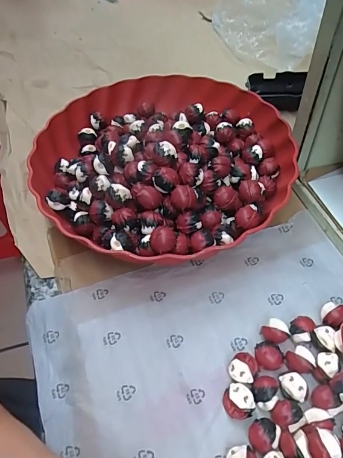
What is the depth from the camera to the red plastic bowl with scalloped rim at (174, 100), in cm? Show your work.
Opposite edges: (28, 168), (298, 168)
Real size across the line of sight: about 25.6 cm
Apparent size = 298 - 28 = 270 px
Focal length: about 360 px
Depth = focal length * real size / apparent size = 360 * 25.6 / 270 = 34.1 cm
